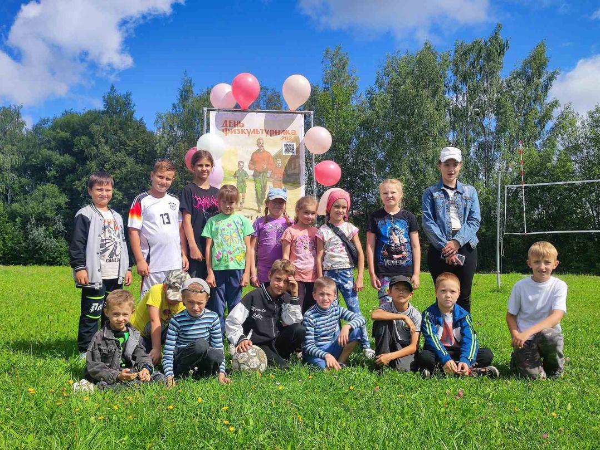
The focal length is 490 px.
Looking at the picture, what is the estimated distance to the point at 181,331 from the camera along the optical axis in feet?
12.7

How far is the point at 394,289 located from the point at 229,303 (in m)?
1.64

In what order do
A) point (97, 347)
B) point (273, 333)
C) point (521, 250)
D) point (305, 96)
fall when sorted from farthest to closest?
1. point (521, 250)
2. point (305, 96)
3. point (273, 333)
4. point (97, 347)

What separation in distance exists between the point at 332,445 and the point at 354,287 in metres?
2.60

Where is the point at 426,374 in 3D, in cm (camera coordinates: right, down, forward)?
(100, 119, 386)

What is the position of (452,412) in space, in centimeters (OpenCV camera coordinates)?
(91, 113, 293)

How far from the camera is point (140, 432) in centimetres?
258

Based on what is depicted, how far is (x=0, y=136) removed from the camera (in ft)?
129

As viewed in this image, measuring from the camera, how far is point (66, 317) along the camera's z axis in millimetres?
6705

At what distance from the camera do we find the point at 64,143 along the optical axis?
122 feet

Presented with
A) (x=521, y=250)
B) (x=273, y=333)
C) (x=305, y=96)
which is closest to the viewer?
(x=273, y=333)

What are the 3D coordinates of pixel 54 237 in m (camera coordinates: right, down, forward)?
(-17.12, 0.87, 33.92)

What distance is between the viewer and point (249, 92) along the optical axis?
9.84 meters

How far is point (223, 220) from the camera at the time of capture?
15.7 feet

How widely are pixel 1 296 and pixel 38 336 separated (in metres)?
5.22

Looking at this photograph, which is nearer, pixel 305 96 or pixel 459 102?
pixel 305 96

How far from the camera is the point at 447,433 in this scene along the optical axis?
2584 millimetres

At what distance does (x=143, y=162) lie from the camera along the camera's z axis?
35.3 m

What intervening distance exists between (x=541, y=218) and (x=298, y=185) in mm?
16679

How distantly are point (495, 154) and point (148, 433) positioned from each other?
2785 cm

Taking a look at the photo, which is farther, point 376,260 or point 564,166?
point 564,166

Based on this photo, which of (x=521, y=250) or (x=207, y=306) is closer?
(x=207, y=306)

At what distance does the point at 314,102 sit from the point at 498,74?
10809mm
